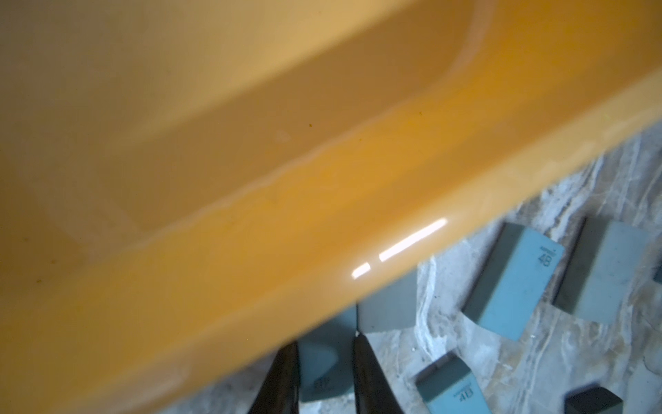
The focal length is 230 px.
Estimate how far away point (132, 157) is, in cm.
7.3
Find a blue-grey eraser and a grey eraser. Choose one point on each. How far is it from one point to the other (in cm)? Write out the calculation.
Blue-grey eraser: pixel (525, 256), depth ≈ 9.6 cm
Grey eraser: pixel (387, 311), depth ≈ 8.9 cm
Difference across the image ≈ 6.2 cm
Depth difference = 9.6 − 8.9 = 0.7 cm
Straight-line distance = √(difference across the image² + depth difference²) = √(6.2² + 0.7²) = 6.2 cm
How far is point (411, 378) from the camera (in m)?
0.11
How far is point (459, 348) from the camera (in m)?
0.11
